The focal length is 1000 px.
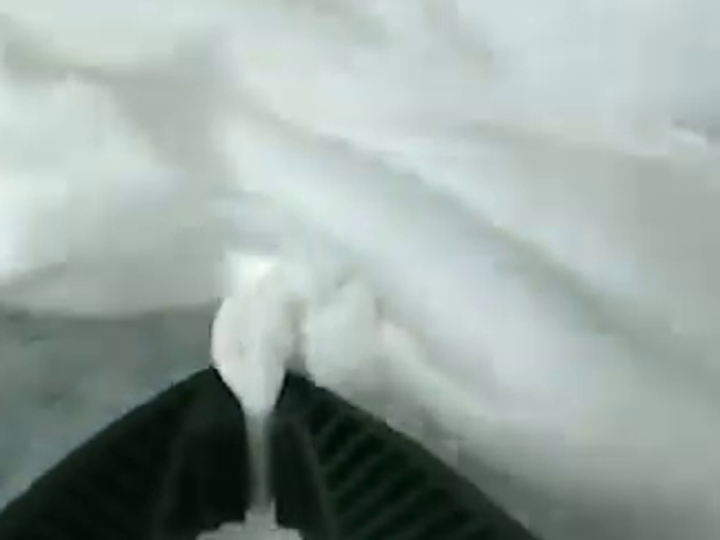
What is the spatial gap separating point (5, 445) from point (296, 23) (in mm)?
78

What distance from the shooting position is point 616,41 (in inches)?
5.72

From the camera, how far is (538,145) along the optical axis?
0.148 m

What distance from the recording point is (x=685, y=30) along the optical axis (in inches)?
5.68

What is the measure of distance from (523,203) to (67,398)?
74mm

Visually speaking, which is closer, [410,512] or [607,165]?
[410,512]

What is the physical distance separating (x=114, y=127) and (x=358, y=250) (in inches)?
1.62

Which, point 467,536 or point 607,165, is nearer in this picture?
point 467,536

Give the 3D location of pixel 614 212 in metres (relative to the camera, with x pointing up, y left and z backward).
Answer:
(0.008, -0.036, -0.145)

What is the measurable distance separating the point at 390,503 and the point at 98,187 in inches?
2.59

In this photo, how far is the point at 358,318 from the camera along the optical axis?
0.147 m

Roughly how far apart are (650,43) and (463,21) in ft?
0.088

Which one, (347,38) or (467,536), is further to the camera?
(347,38)

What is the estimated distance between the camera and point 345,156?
150 millimetres

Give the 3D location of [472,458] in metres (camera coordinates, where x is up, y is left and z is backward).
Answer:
(-0.026, -0.016, -0.143)

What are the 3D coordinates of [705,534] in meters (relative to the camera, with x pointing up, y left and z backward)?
(-0.036, -0.047, -0.141)

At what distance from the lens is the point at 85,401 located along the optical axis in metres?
0.150

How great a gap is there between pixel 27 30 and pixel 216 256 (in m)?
0.046

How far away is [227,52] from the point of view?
15.1cm

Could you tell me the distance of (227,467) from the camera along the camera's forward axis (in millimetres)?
133

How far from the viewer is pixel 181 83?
152mm
